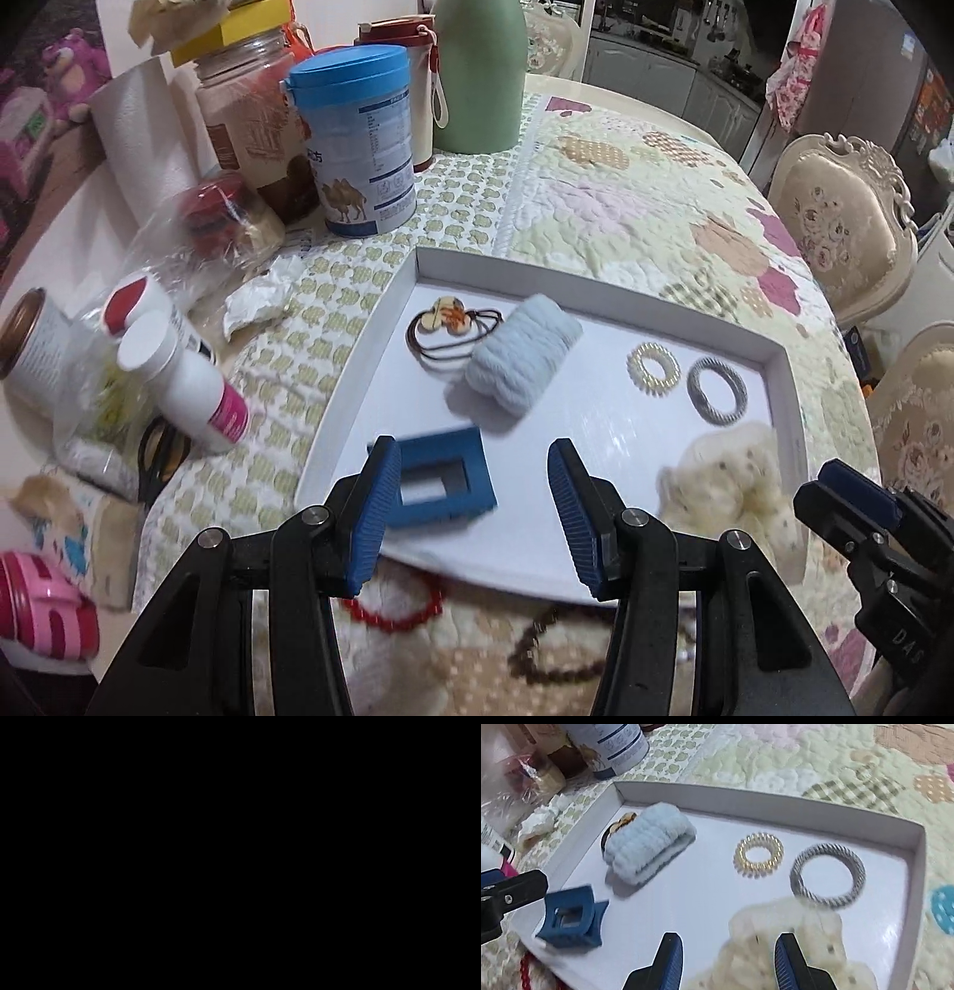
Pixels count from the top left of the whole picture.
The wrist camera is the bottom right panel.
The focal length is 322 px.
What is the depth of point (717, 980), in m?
0.194
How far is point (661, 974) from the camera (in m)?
0.095
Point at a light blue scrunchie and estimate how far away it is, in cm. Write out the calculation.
Position in the image: (648, 842)
Opposite edges: (610, 872), (679, 811)
Span in the image = √((679 − 610)² + (872 − 811)²) = 92 px
True span ≈ 8.5 cm
Depth = focal length × true span ÷ span in the image = 322 × 8.5 ÷ 92 = 29.8 cm
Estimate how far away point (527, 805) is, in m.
0.413
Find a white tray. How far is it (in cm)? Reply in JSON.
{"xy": [772, 800], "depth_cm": 27.9}
